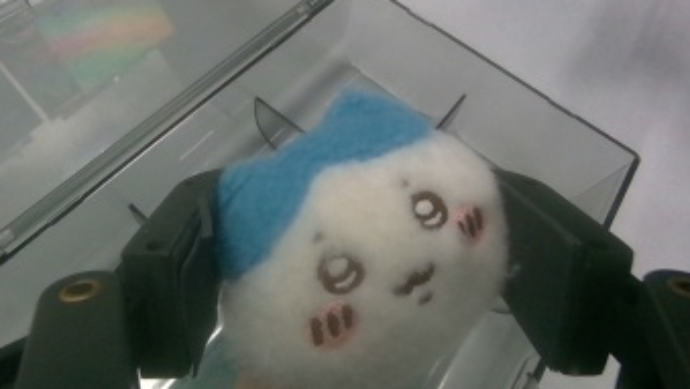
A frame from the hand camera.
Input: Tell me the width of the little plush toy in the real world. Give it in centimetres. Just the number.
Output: 5.6
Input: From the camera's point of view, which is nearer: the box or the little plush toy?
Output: little plush toy
